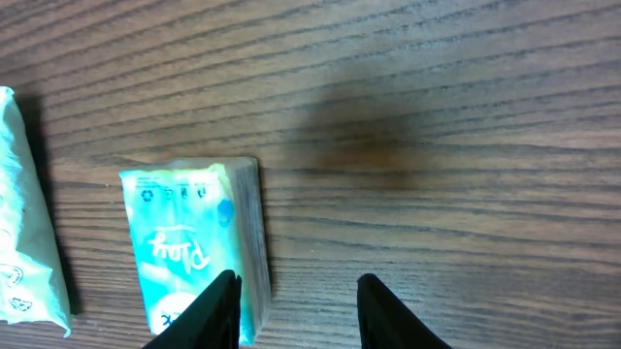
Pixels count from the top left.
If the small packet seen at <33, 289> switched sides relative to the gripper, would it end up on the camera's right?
yes

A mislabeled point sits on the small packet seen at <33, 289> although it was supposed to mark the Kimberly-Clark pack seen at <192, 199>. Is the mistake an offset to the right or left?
left

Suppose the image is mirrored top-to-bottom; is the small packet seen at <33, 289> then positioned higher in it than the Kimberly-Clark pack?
yes

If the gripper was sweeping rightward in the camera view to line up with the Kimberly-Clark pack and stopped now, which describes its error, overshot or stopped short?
overshot

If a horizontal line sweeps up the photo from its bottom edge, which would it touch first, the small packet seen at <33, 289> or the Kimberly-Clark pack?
the small packet

